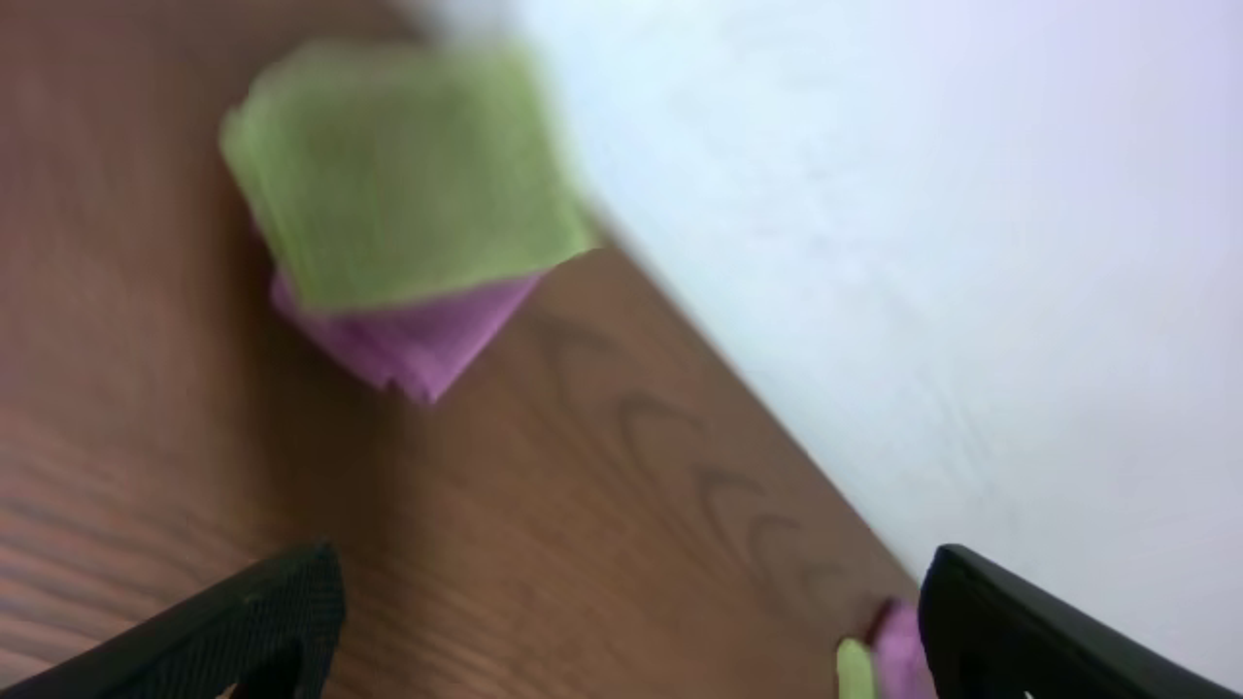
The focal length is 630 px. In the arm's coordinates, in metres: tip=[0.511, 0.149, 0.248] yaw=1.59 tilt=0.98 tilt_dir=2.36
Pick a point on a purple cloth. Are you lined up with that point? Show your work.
Purple cloth: pixel (408, 346)
Where the gripper would land if it went straight down: (185, 487)
Gap right in the picture: about 0.076 m
Gap up in the picture: about 0.068 m
Picture right, in the arm's axes = (cos(yaw), sin(yaw)) = (cos(1.59), sin(1.59)) = (-0.019, 1.000)
Picture up, in the arm's axes = (-sin(yaw), cos(yaw)) = (-1.000, -0.019)
Move = gap right * picture right + gap up * picture up = 0.076 * (-0.019, 1.000) + 0.068 * (-1.000, -0.019) = (-0.069, 0.075) m
Target = tip + move = (0.511, 0.149) + (-0.069, 0.075) = (0.442, 0.224) m
Length of the move = sqrt((-0.069)^2 + 0.075^2) = 0.102 m
Lined up (within 0.02 m)? 0.102 >= 0.02, so no
